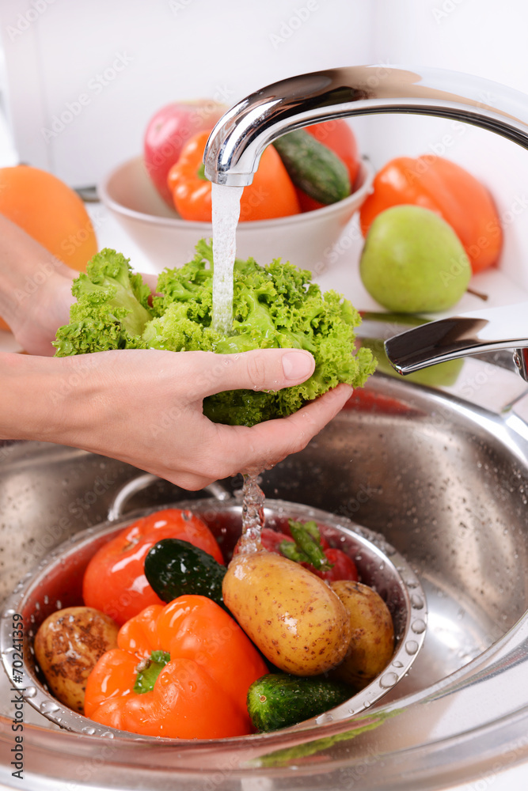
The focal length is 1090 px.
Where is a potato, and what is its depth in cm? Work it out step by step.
Pixel: (287, 613)
Endpoints: (232, 561), (338, 662)
Size in pixels = √((338 − 232)² + (662 − 561)²) = 146 px
Real size ≈ 7.7 cm
Depth = focal length × real size ÷ size in pixels = 1090 × 7.7 ÷ 146 = 57.5 cm
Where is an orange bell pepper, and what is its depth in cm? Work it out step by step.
Pixel: (176, 673)
Endpoints: (86, 694), (259, 656)
Size in pixels = √((259 − 86)² + (694 − 656)²) = 177 px
Real size ≈ 9.4 cm
Depth = focal length × real size ÷ size in pixels = 1090 × 9.4 ÷ 177 = 57.9 cm
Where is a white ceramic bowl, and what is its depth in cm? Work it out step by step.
Pixel: (251, 237)
Endpoints: (108, 209), (341, 232)
Size in pixels = √((341 − 108)² + (232 − 209)²) = 234 px
Real size ≈ 17.5 cm
Depth = focal length × real size ÷ size in pixels = 1090 × 17.5 ÷ 234 = 81.5 cm
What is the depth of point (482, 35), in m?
0.785
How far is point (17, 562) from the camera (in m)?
0.715
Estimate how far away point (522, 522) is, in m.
0.645
